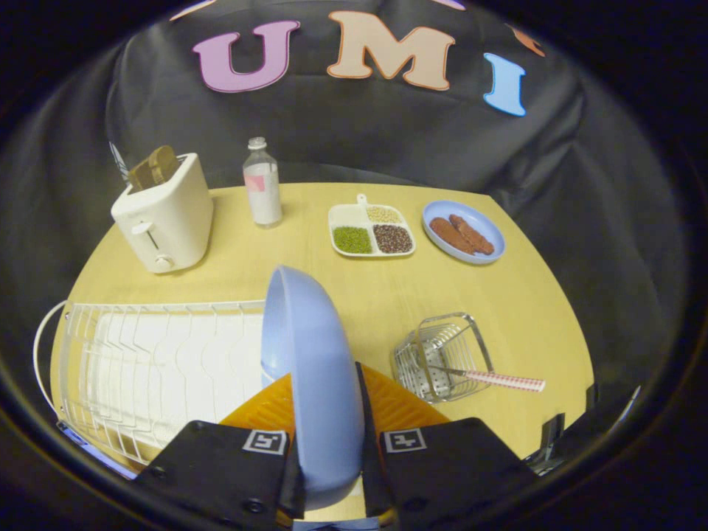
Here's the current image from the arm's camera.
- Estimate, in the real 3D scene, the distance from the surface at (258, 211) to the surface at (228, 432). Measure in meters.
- roughly 0.441 metres
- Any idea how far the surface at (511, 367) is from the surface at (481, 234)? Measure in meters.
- roughly 0.352 metres
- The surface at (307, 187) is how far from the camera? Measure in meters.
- 0.593 metres.
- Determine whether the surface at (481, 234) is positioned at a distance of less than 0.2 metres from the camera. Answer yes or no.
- no
